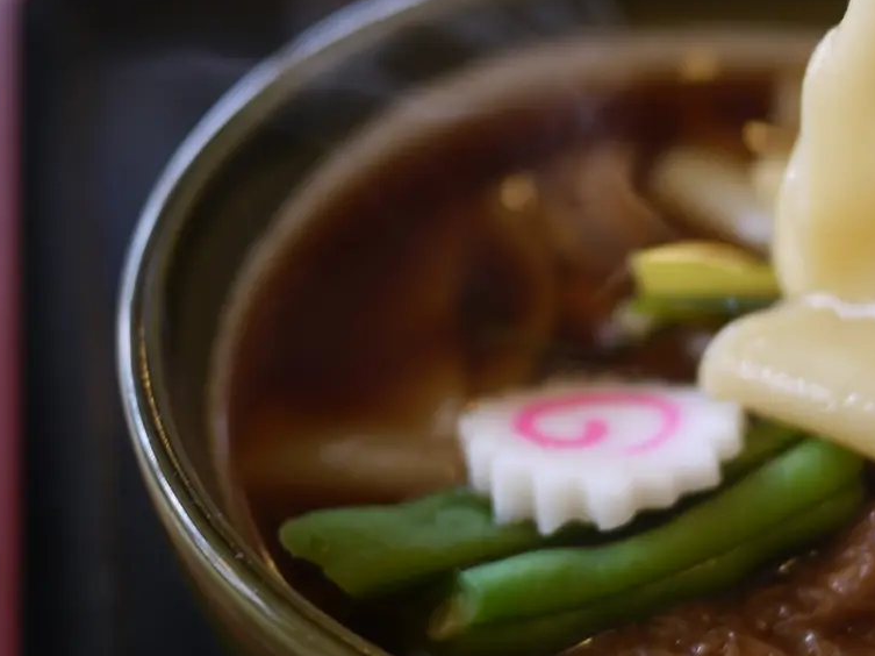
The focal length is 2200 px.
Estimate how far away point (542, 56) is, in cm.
35.9
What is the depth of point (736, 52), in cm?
36.9
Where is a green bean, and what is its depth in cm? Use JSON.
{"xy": [454, 528], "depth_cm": 27.0}
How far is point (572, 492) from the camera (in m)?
0.272
